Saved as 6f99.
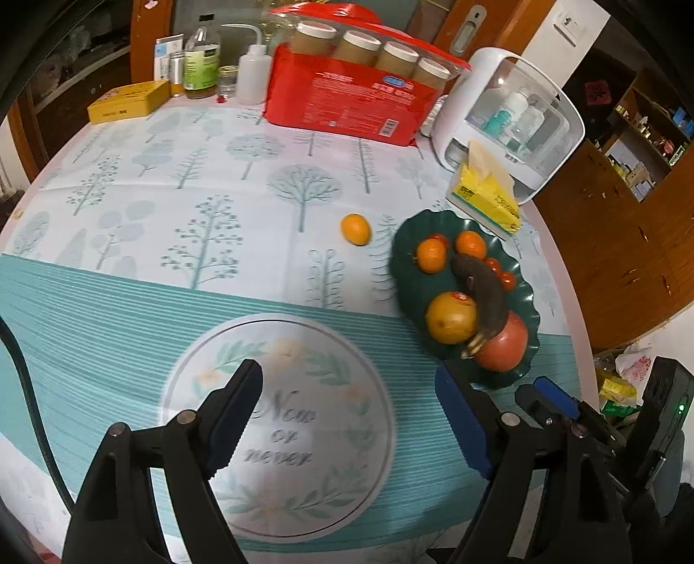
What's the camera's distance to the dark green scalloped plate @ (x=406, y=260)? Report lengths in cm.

28.9

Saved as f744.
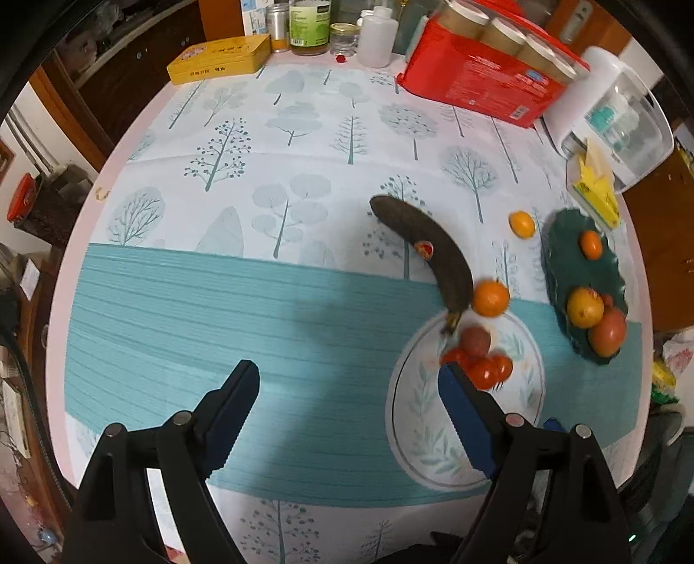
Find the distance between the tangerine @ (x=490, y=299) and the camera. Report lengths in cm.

22.4

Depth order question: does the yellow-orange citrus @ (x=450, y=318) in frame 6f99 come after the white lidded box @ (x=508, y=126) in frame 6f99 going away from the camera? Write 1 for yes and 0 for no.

0

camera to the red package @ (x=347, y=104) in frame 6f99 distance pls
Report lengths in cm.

34.9

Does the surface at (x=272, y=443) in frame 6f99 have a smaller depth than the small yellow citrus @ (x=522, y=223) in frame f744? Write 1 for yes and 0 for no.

1

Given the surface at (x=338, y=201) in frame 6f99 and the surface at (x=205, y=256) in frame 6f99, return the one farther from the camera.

surface at (x=338, y=201) in frame 6f99

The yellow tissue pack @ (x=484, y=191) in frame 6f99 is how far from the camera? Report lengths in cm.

36.8

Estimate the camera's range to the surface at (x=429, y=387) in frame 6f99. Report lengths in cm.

24.5

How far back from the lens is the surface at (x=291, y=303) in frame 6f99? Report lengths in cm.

24.5

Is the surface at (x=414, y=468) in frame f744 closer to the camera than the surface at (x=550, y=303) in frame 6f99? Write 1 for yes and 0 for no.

1

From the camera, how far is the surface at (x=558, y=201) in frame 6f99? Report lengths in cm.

149.5

